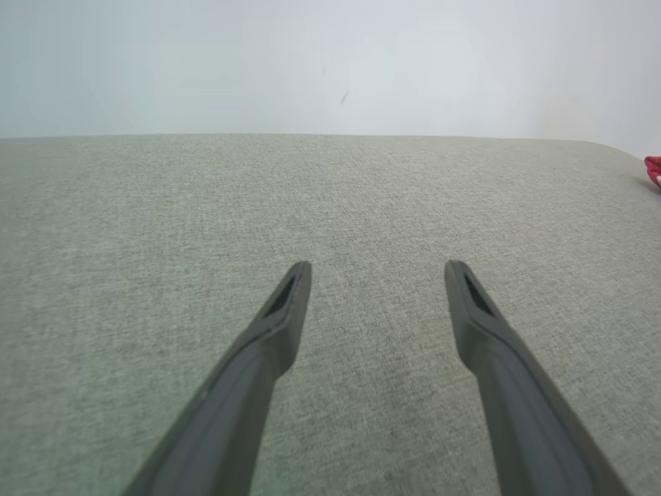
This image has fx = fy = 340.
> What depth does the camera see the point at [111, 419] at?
10.5 cm
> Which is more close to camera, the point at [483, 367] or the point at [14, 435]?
the point at [483, 367]
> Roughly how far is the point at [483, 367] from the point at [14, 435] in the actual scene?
12.8 cm
